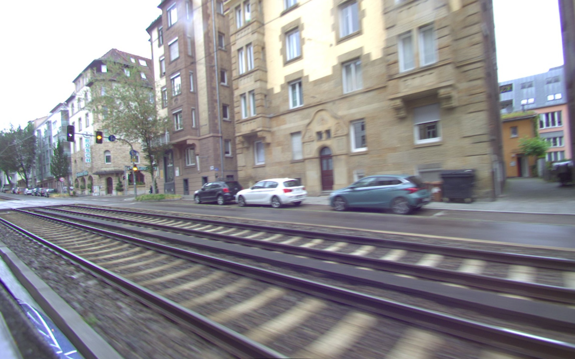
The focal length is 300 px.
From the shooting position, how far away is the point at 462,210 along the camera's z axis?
1172 centimetres

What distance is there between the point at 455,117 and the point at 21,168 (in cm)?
8219

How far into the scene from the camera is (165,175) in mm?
31961

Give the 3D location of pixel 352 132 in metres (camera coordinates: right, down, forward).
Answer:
(4.07, -2.62, 17.38)

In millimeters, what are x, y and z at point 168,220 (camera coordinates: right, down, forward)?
(-5317, 1887, 13814)

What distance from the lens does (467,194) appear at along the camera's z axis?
12534 mm

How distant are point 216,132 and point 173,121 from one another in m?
5.30

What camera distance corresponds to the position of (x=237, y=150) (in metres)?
23.7

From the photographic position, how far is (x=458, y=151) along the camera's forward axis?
13.6 meters

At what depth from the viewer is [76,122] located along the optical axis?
52.3 m

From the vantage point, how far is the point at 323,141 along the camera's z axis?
1947 cm

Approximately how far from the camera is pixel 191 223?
41.4 ft

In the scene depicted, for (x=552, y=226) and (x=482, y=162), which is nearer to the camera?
(x=552, y=226)

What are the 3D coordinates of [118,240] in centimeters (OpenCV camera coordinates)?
(-541, 197, 980)

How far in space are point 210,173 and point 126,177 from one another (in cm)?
2625

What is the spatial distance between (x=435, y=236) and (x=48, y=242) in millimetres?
12418

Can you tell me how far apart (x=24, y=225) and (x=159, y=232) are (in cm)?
1120

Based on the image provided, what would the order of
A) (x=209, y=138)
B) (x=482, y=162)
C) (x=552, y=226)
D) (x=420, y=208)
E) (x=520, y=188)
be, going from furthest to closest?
1. (x=209, y=138)
2. (x=520, y=188)
3. (x=482, y=162)
4. (x=420, y=208)
5. (x=552, y=226)

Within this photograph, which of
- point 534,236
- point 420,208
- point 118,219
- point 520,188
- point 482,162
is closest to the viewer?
point 534,236

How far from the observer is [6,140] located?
2573 inches

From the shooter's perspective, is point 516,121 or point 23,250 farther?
point 516,121

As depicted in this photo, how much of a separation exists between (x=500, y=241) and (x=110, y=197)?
4916 centimetres

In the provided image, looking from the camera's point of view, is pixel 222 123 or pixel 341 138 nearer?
pixel 341 138
